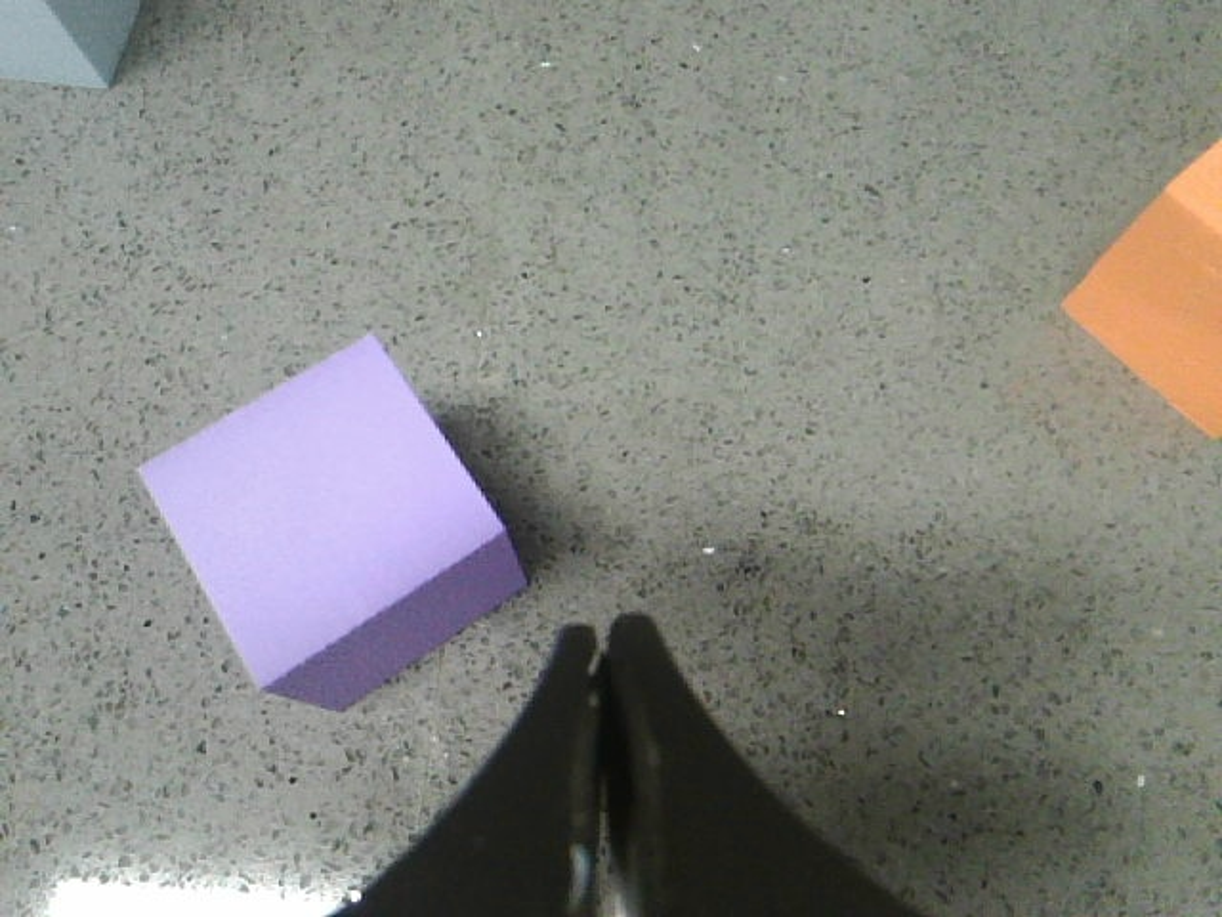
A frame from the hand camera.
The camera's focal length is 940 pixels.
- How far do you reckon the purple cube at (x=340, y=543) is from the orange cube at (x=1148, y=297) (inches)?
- 8.9 inches
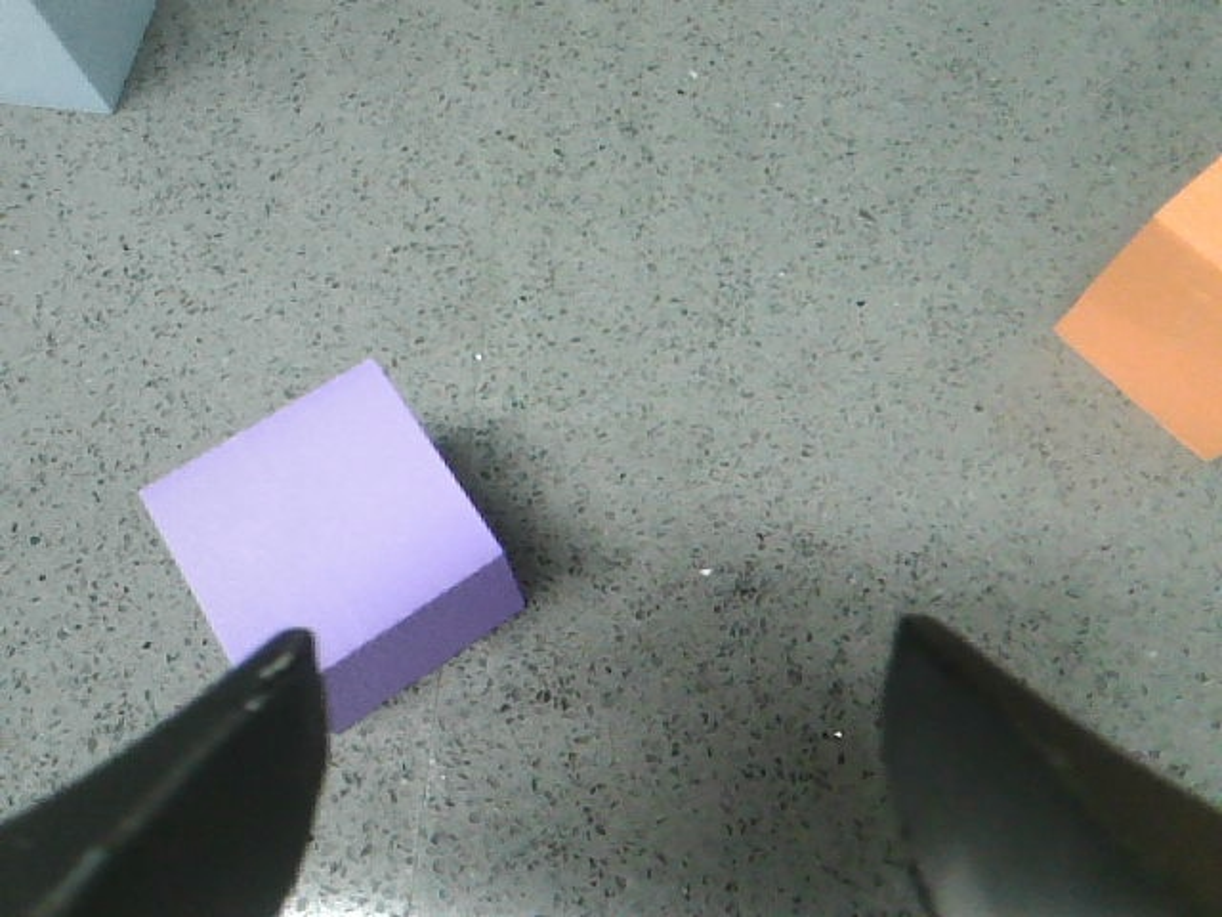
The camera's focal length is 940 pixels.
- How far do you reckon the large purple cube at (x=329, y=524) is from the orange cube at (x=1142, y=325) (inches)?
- 8.9 inches
